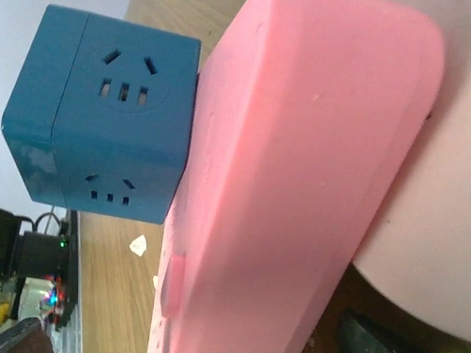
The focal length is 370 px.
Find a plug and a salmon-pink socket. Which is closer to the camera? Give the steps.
Plug: at (107, 115), depth ≈ 11.8 cm
Salmon-pink socket: at (295, 219), depth ≈ 6.6 cm
Depths: 6.6 < 11.8
Closer: salmon-pink socket
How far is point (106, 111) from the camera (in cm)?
11.8
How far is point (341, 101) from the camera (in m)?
0.056
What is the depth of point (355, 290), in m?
0.109
